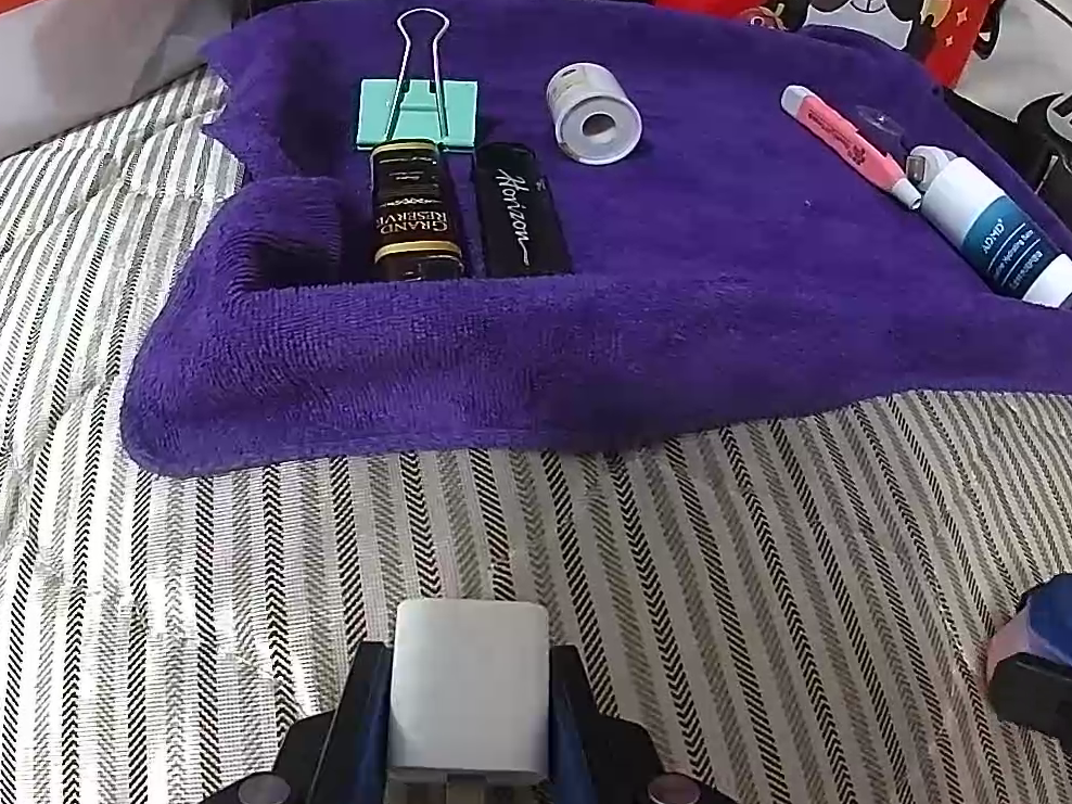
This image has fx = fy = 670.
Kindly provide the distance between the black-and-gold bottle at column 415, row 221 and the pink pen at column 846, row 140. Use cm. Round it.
21 cm
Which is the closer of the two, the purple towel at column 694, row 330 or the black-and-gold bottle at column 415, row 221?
the purple towel
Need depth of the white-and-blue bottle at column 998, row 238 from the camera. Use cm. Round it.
18 cm
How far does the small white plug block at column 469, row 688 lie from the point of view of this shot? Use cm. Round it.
10 cm
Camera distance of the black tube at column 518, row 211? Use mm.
177 mm
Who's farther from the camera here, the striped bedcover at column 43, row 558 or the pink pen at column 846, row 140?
the pink pen
